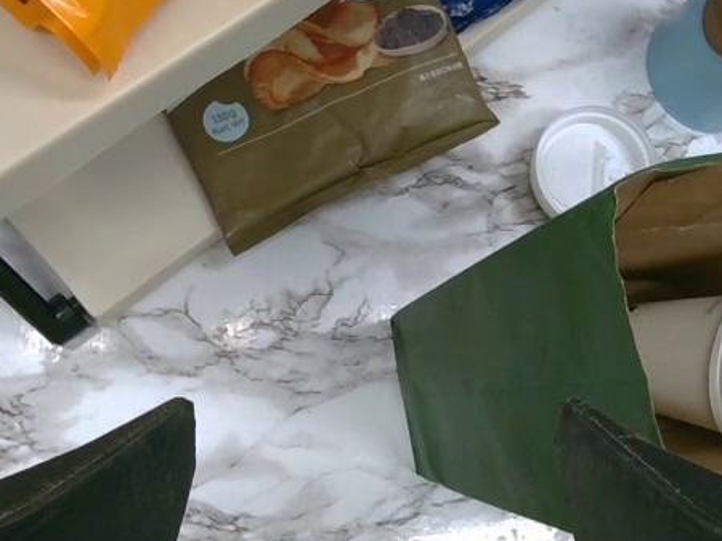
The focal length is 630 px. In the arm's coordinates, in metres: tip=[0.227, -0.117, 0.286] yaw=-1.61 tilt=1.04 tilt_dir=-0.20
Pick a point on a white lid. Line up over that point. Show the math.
White lid: at (592, 146)
Going straight down, the gripper lands at: (283, 421)
Error right in the image ≈ 0.220 m
Error up in the image ≈ 0.201 m
Image right, in the arm's axes = (cos(yaw), sin(yaw)) = (cos(-1.61), sin(-1.61)) = (-0.039, -0.999)
Image up, in the arm's axes = (-sin(yaw), cos(yaw)) = (0.999, -0.039)
Move = error right × image right + error up × image up = 0.220 × (-0.039, -0.999) + 0.201 × (0.999, -0.039) = (0.192, -0.228) m
New position = tip + move = (0.227, -0.117) + (0.192, -0.228) = (0.419, -0.345) m
Length of the move = √(0.192² + (-0.228)²) = 0.298 m
Lined up before moving (within 0.02 m)? 0.298 ≥ 0.02, so no
